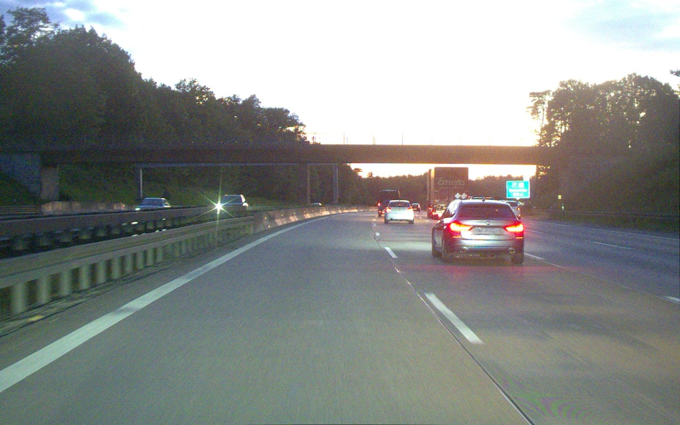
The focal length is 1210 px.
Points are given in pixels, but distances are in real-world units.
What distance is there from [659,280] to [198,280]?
8.27m

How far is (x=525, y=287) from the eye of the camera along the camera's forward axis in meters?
19.9

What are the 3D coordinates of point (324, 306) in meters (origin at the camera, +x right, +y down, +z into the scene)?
(-0.17, 1.30, 16.04)

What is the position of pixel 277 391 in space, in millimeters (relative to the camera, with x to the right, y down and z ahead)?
(-456, 1372, 9158)

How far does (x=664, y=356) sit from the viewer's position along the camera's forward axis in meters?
11.6

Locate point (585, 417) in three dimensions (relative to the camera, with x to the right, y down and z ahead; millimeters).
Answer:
(1680, 1406, 8211)

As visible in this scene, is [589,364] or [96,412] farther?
[589,364]

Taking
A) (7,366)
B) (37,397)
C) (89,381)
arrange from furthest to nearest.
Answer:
(7,366) > (89,381) > (37,397)

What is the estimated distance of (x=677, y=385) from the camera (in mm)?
9763

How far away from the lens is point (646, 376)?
10.2 metres

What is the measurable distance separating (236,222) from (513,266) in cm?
1434

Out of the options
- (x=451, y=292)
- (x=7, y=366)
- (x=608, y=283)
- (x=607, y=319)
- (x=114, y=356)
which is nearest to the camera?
(x=7, y=366)

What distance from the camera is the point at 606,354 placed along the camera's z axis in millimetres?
11672

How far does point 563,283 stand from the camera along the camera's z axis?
21.0 metres

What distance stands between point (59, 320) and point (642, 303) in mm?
8315

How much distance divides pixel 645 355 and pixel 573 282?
9506 mm

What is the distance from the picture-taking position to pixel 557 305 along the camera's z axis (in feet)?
55.0

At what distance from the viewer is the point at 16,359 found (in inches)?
422

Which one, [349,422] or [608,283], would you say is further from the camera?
[608,283]

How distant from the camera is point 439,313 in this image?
601 inches

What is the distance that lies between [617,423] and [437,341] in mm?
4444

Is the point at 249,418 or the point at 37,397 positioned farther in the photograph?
the point at 37,397

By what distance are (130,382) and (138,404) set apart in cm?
95
